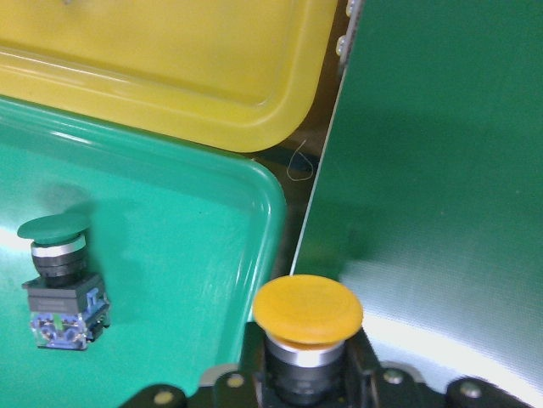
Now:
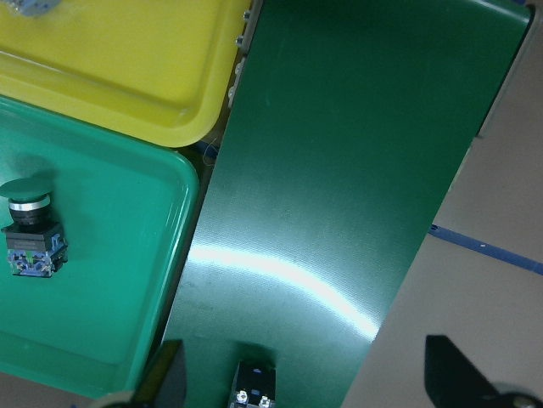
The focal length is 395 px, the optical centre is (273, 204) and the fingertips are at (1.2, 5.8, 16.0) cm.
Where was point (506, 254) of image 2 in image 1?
out of view
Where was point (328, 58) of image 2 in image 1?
out of view
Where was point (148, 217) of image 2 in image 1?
[213, 260]
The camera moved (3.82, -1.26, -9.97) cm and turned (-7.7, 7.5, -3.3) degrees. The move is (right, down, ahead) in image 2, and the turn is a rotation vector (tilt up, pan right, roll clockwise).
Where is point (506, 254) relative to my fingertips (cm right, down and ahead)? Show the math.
Match in image 1: out of view, so can't triangulate
Depth by eye ~ 34.7 cm
Right of the camera = (x - centre x) * depth / focal length = (506 - 273) * 34.7 / 395 = 20.5 cm
Down from the camera = (y - centre y) * depth / focal length = (254 - 204) * 34.7 / 395 = 4.4 cm
From the fingertips = (right, down, depth) - fingertips = (20.5, 4.4, 34.7) - (1.2, 5.8, 16.0) = (19.3, -1.4, 18.7) cm
Is that point where the fingertips would close? no
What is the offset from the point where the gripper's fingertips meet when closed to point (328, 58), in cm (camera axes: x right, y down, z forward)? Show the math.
Match in image 1: out of view, so can't triangulate
Depth by eye ~ 23.3 cm
Right of the camera = (x - centre x) * depth / focal length = (328 - 273) * 23.3 / 395 = 3.2 cm
Down from the camera = (y - centre y) * depth / focal length = (58 - 204) * 23.3 / 395 = -8.6 cm
From the fingertips = (right, down, depth) - fingertips = (3.2, -8.6, 23.3) - (1.2, 5.8, 16.0) = (2.0, -14.4, 7.3) cm
Is that point where the fingertips would close? no
